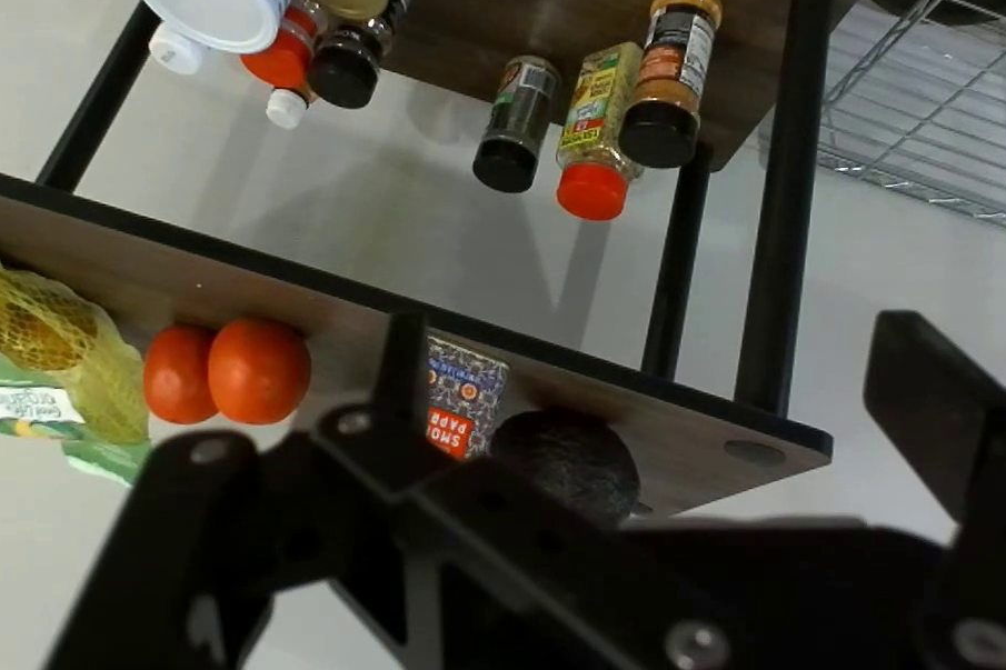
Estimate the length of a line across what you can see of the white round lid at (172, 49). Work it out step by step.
Real size ≈ 4.1 cm
Endpoints: (152, 38), (201, 66)
Apparent size = √((201 - 152)² + (66 - 38)²) = 56 px
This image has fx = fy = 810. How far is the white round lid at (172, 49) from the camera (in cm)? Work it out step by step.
Distance = focal length · real size / apparent size = 810 · 4.1 / 56 = 59.3 cm
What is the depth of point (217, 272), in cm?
42.9
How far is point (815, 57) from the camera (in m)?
0.552
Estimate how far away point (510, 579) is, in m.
0.081
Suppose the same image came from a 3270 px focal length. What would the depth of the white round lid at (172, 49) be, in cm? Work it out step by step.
Distance = focal length · real size / apparent size = 3270 · 4.1 / 56 = 239.4 cm
